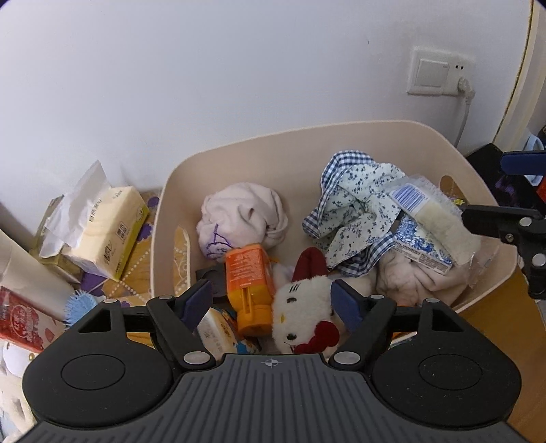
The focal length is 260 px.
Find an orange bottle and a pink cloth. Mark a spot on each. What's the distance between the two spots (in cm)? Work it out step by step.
Orange bottle: pixel (248, 279), depth ~ 22.2 cm
Pink cloth: pixel (242, 218), depth ~ 23.8 cm
Offset in the image plane ~ 5.5 cm
Depth offset = 23.8 - 22.2 = 1.6 cm
Distance = sqrt(offset in the image plane**2 + depth offset**2) = sqrt(5.5**2 + 1.6**2) = 5.7 cm
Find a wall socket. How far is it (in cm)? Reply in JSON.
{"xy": [440, 73], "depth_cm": 29.9}
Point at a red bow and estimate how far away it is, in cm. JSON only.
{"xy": [326, 334], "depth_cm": 17.7}
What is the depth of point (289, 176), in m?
0.281
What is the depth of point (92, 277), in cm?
30.9
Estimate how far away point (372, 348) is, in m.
0.065
